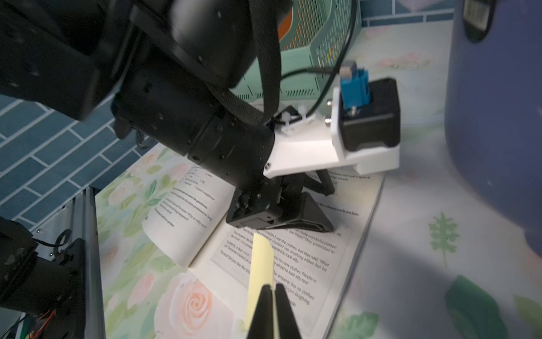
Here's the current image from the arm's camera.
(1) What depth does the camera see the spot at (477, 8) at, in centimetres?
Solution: 12.1 cm
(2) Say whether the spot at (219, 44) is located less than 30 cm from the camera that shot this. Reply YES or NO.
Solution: YES
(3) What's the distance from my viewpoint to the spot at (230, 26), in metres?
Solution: 0.110 m
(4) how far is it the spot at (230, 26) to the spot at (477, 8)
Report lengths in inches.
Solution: 5.3 in
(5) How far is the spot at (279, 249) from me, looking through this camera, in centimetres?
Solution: 23.3 cm
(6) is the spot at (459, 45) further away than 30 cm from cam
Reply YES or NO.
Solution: NO
